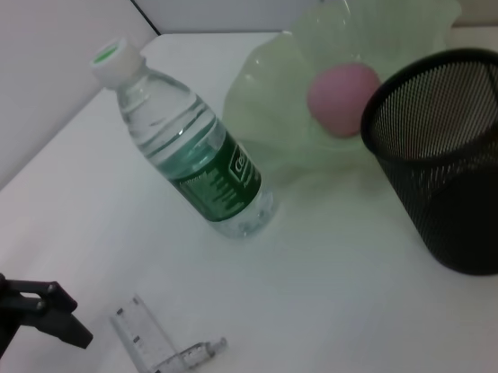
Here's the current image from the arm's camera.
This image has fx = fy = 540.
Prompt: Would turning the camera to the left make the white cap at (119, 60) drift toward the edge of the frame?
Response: no

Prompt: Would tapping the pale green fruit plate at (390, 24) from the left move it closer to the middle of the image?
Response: no

